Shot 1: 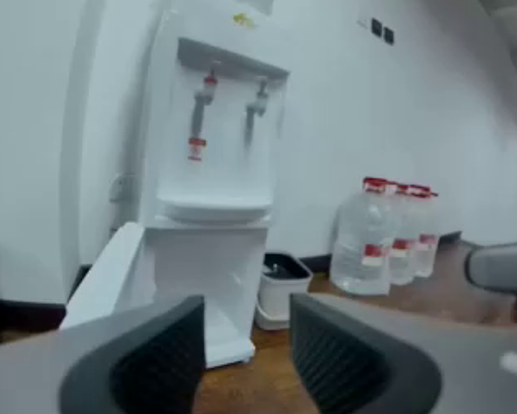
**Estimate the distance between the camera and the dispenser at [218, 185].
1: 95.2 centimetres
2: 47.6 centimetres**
2

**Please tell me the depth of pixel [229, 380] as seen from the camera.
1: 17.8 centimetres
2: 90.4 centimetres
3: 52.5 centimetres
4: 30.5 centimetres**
3

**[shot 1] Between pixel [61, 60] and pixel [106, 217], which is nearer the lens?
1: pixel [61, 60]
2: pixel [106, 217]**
1

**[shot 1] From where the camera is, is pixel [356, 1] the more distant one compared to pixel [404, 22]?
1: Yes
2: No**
2

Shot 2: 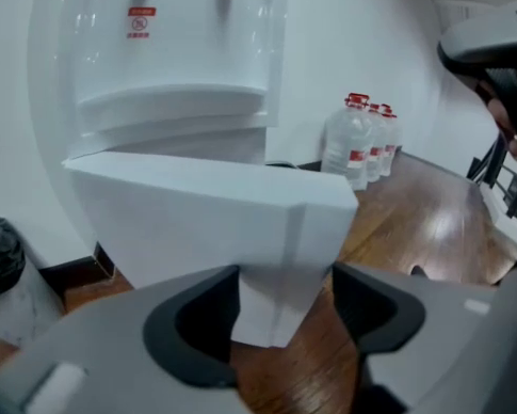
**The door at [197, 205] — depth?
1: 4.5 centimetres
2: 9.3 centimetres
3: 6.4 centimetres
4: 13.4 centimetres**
2

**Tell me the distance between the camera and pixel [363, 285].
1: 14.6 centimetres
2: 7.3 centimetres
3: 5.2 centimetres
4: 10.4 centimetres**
2

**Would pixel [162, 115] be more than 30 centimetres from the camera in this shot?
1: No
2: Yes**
1

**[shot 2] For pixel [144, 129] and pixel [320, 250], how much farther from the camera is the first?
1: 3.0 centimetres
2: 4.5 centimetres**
2

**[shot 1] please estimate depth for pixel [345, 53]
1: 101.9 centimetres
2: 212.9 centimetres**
1

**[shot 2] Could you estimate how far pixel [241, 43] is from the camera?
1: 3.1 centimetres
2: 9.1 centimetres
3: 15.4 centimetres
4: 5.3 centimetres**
3

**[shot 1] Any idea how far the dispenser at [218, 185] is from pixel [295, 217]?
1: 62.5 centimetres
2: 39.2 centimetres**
1

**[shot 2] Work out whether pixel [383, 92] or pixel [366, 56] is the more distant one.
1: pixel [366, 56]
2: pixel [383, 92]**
2

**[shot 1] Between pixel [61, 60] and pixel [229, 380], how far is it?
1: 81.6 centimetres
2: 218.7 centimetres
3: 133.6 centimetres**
1

